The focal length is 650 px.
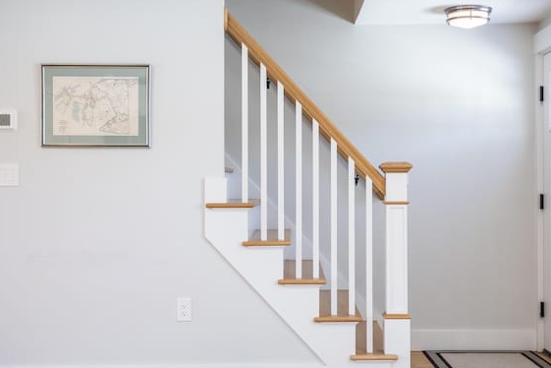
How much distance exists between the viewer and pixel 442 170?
425 cm

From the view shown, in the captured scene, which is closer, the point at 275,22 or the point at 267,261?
the point at 267,261

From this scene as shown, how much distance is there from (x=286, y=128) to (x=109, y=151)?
1273 millimetres

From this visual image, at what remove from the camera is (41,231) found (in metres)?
3.38

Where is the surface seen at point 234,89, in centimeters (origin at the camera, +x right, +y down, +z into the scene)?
(-27, -61, 424)

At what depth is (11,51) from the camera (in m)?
3.37

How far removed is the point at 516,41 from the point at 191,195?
237cm

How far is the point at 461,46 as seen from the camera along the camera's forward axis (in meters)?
4.23

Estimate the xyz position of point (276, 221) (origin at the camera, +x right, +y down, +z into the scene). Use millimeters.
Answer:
(6, 242, 4190)

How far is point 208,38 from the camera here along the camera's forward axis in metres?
3.39

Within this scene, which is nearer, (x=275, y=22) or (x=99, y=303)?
(x=99, y=303)

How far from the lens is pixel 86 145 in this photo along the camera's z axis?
11.0 ft

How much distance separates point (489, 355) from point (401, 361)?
3.39 feet

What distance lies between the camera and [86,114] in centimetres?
337

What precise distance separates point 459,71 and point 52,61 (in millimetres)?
2489

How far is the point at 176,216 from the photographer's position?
11.1ft

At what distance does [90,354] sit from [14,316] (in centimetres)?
44

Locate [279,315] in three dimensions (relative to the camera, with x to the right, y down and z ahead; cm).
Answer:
(2, 68, 337)

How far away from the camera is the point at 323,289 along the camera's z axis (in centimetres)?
414

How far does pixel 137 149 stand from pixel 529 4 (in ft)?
7.80

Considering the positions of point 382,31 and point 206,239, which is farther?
point 382,31
